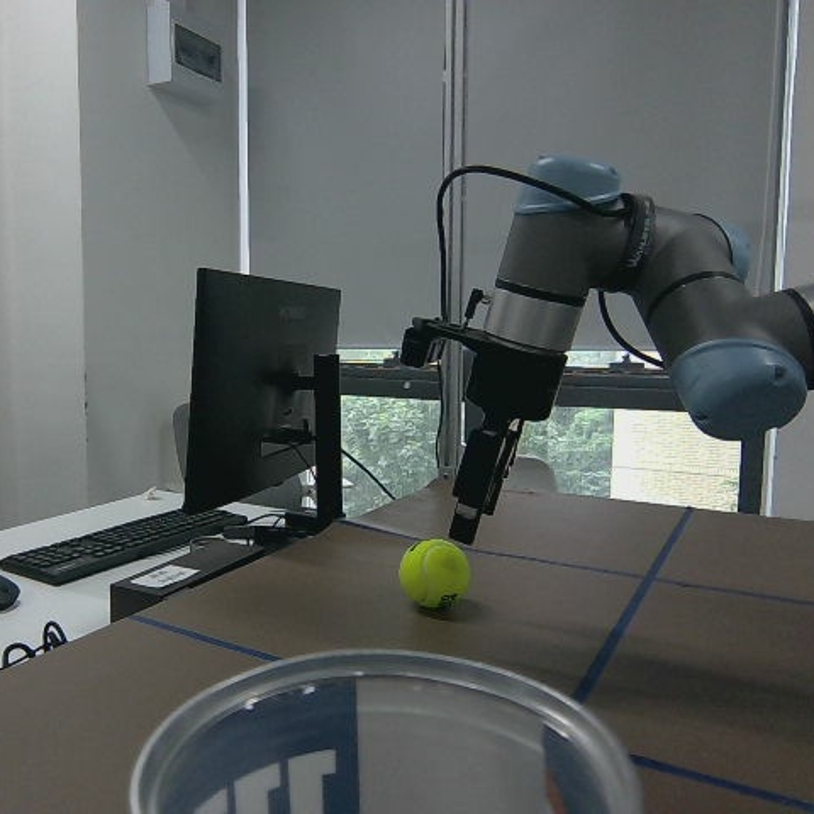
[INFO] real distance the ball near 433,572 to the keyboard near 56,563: 65.2cm.
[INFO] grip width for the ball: 6.9cm.
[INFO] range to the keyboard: 118.2cm.
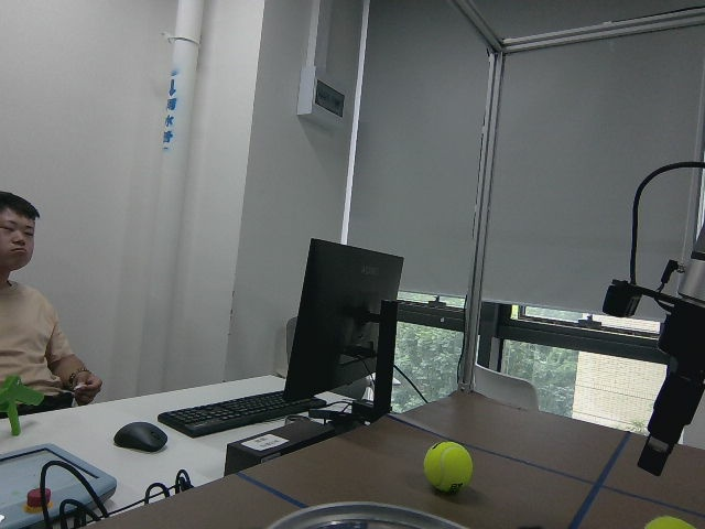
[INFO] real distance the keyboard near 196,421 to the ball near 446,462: 65.6cm.
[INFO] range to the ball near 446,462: 71.0cm.
